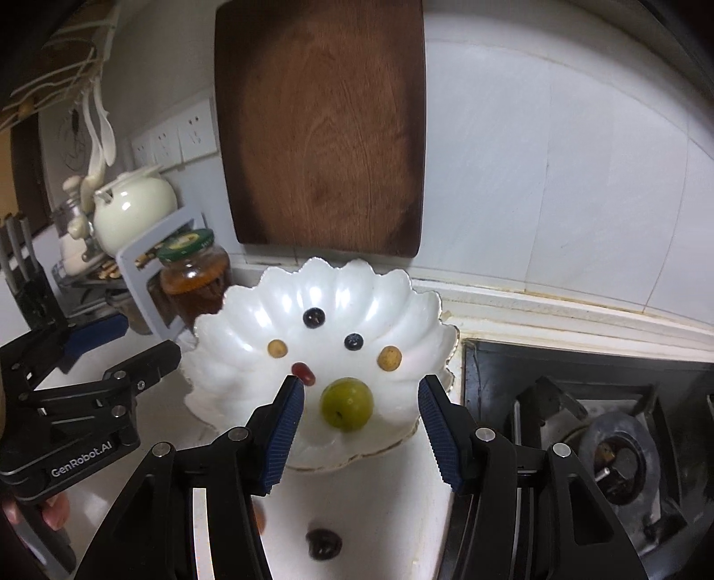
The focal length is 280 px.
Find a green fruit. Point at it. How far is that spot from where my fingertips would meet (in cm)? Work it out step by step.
Where the fingertips would meet: at (362, 382), depth ~ 12.9 cm
Green fruit: at (346, 401), depth ~ 22.4 cm
Ahead = object depth - fingertip depth = 22.4 - 12.9 = 9.5 cm
Right of the fingertips ~ -1.3 cm
Down from the fingertips ~ 4.4 cm
Straight-line distance = sqrt(ahead**2 + right**2 + down**2) = sqrt(9.5**2 + (-1.3)**2 + 4.4**2) = 10.5 cm
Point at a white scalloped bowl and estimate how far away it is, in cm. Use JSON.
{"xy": [231, 373], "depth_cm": 28.7}
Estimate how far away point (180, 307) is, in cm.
30.4
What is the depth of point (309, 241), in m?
0.350
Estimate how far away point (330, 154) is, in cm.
27.5
